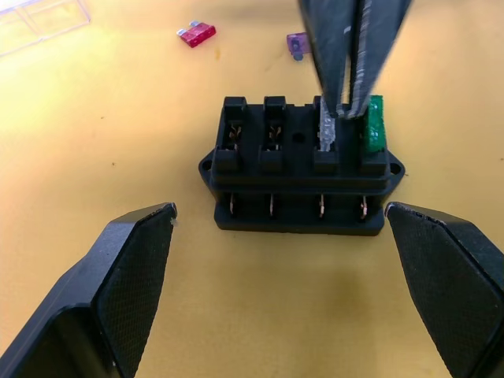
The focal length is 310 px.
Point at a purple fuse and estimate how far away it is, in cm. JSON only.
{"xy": [295, 43], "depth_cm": 16.7}
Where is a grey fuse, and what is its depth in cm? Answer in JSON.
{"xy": [327, 136], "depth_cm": 10.4}
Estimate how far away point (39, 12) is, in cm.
21.1
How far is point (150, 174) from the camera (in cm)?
14.0
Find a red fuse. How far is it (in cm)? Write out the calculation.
Location: (197, 34)
Endpoints: (183, 40), (209, 25)
Apparent span = sqrt((209 - 183)**2 + (40 - 25)**2) = 30 px
Physical span ~ 1.8 cm
Depth = focal length * physical span / apparent span = 310 * 1.8 / 30 = 18.6 cm
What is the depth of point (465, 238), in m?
0.068
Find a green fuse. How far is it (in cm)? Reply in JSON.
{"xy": [375, 127], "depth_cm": 9.9}
